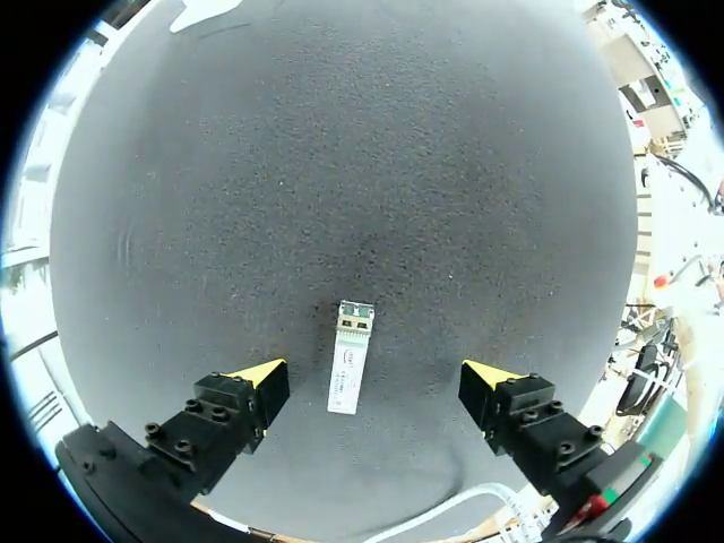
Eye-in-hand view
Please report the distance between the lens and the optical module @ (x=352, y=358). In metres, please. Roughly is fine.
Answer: Maybe 0.10 metres.
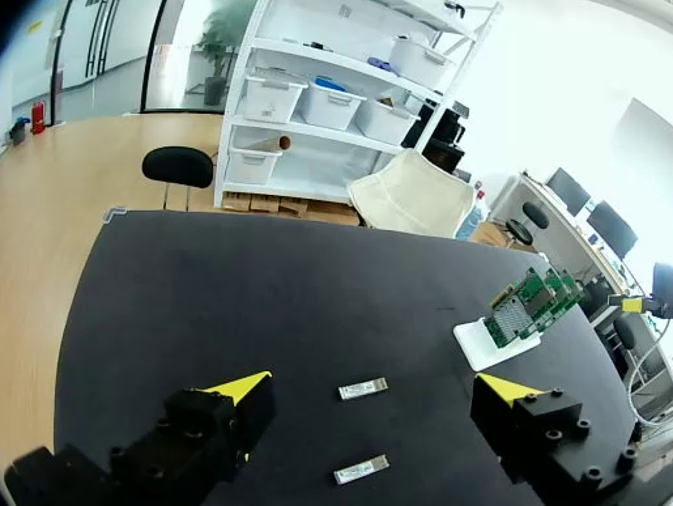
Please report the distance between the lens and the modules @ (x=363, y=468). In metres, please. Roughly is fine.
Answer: Maybe 0.20 metres.
